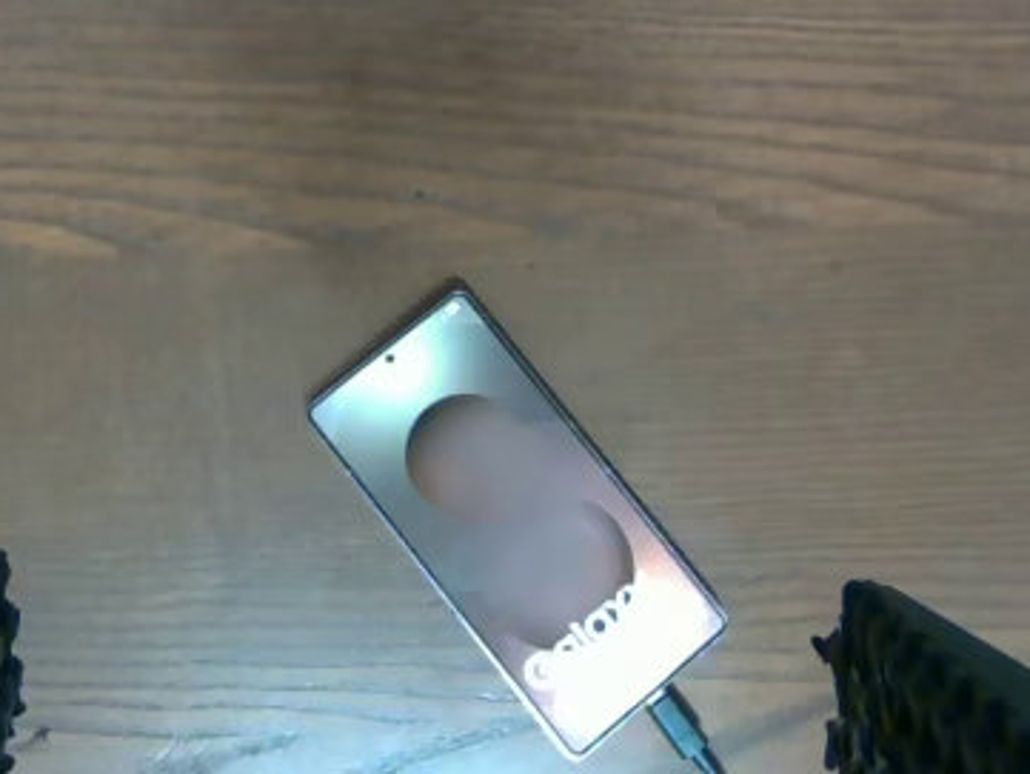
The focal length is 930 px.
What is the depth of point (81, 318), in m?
0.357
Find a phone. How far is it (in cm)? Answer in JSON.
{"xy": [577, 595], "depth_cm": 34.5}
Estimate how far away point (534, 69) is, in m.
0.387
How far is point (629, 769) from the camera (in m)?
0.343
